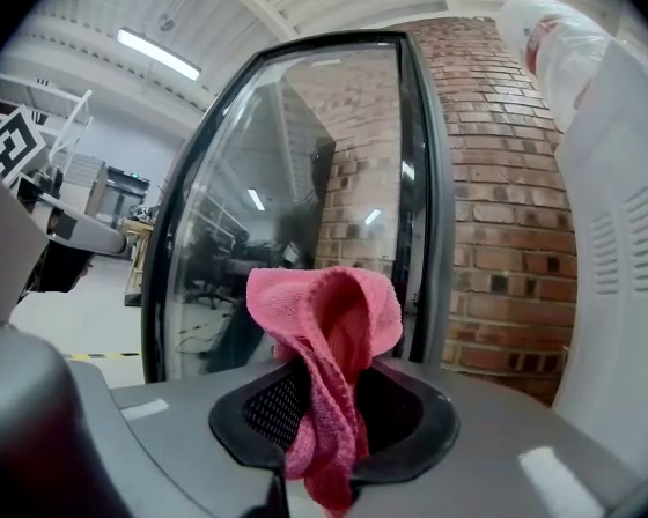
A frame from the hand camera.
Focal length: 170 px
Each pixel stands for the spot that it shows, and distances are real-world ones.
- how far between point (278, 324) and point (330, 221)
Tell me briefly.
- Best guess: 51.8 cm.
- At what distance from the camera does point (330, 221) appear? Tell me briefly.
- Maybe 58.9 cm.
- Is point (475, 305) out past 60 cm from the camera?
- No.
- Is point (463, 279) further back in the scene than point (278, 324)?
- Yes.
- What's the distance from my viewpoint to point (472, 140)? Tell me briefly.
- 37.2 cm, roughly.
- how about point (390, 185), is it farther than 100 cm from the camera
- No.
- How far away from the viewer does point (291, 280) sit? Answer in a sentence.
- I'd estimate 11.8 cm.
